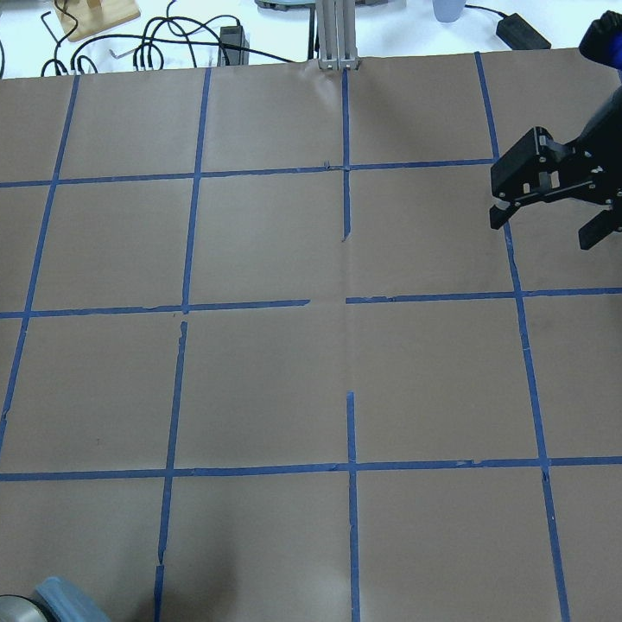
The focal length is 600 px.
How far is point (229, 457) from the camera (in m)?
0.799
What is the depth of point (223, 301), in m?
0.899
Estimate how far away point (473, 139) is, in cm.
98.9
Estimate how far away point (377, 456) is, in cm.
78.9
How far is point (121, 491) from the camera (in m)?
0.789
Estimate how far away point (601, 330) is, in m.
0.842
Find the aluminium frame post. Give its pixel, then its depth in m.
(337, 19), 0.974 m
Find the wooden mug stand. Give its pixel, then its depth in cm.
(91, 15), 125.9 cm
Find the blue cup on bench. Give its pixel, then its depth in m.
(447, 11), 1.190 m
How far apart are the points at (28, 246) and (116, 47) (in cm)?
52.1
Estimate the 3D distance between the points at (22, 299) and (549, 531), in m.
0.809
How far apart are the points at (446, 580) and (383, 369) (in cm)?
27.5
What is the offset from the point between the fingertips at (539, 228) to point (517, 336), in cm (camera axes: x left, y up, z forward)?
-7.0, -11.1, 30.0
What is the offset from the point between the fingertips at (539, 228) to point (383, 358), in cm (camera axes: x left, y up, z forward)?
11.8, -14.2, 29.4
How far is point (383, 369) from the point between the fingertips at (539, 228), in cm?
34.9
